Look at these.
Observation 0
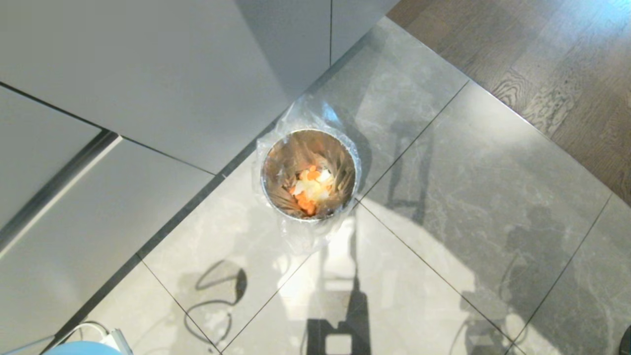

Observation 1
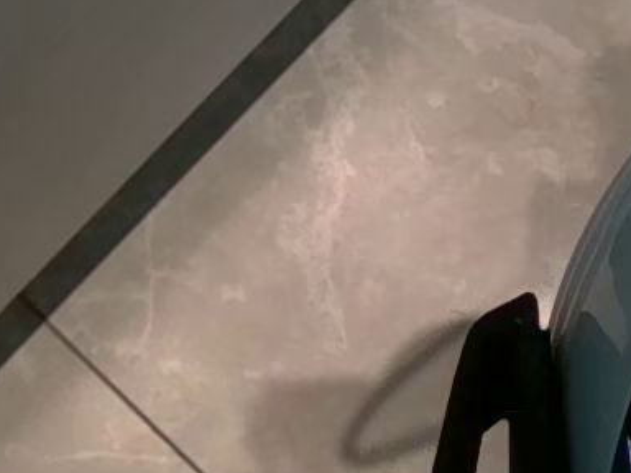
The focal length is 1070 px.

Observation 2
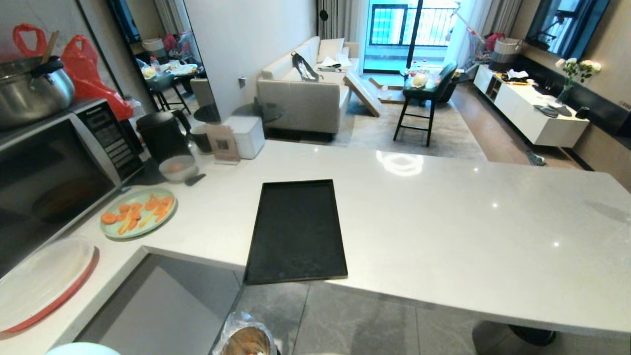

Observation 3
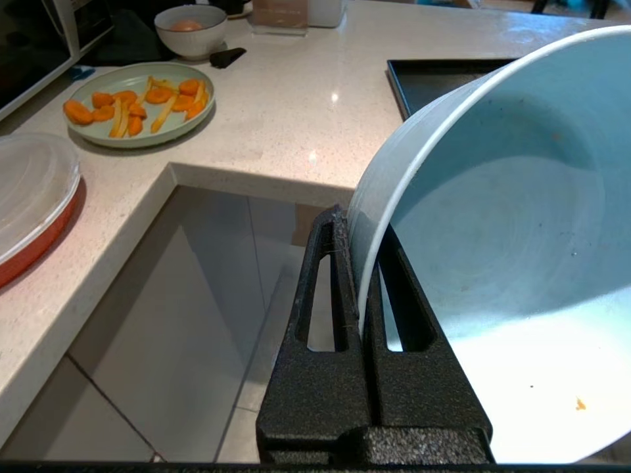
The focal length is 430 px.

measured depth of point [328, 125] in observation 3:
22.7 inches
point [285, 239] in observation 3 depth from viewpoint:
49.4 inches
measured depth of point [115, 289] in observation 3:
19.0 inches
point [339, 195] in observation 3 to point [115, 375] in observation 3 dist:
13.6 inches
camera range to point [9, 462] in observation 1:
26.2 inches
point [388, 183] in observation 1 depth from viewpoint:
25.4 inches
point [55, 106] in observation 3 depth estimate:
23.4 inches
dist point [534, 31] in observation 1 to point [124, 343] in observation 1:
12.2 inches
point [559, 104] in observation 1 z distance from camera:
25.0 inches
